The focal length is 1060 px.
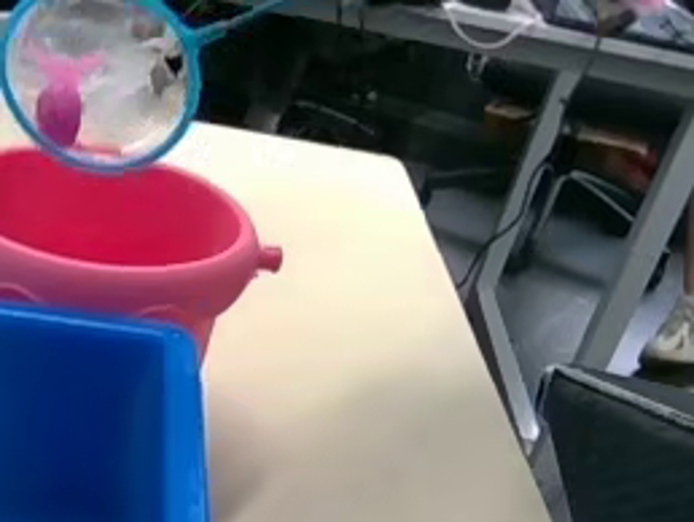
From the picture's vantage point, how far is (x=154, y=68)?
39.6cm

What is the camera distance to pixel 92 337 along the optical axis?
31.2 centimetres

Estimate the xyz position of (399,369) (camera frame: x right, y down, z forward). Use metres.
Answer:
(0.023, 0.052, 0.511)

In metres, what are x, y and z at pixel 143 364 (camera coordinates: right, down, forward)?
(-0.063, 0.032, 0.317)

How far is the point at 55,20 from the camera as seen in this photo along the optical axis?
15.27 inches

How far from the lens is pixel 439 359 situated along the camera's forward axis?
53.0 centimetres

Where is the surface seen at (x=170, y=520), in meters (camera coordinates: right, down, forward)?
(-0.041, 0.061, 0.240)

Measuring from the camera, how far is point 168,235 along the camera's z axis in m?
0.419

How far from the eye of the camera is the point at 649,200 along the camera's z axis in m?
1.525

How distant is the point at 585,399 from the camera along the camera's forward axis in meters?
0.100

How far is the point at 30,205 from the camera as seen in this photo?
39.9 cm

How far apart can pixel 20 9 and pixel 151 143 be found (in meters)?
0.069

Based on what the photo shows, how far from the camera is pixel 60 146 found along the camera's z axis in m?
0.390
